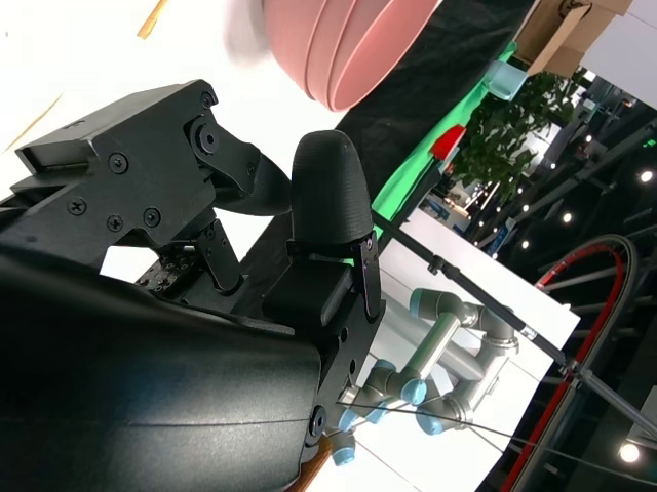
camera to pixel x=400, y=393 distance pls
~128 cm

Is pixel x=544, y=221 farther from the camera than pixel x=584, y=411, or is it the other way around?
Pixel x=544, y=221

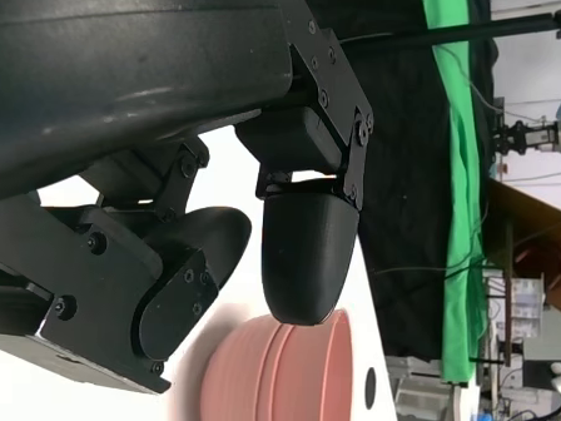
camera to pixel x=470, y=35 distance pls
~73 cm

Is pixel x=28, y=367 farther from the camera than pixel x=411, y=119, or is it the other way around?
Pixel x=411, y=119

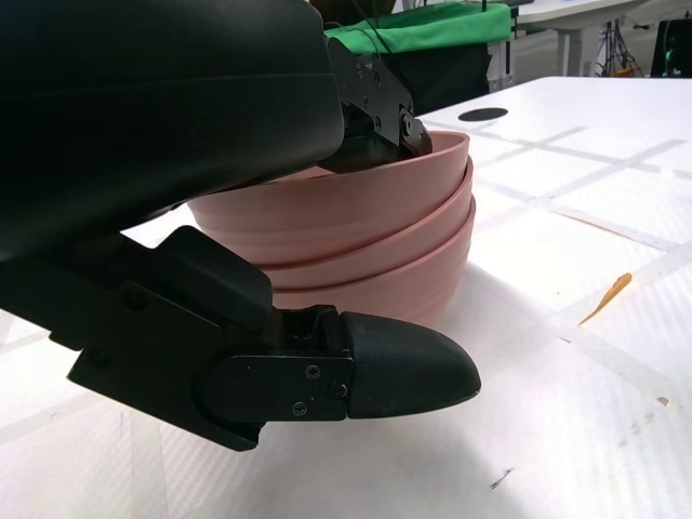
camera to pixel x=69, y=258 distance pls
~8 cm

Is pixel x=661, y=350 farther from the camera than pixel x=52, y=416, or is it the other way around?
Pixel x=52, y=416

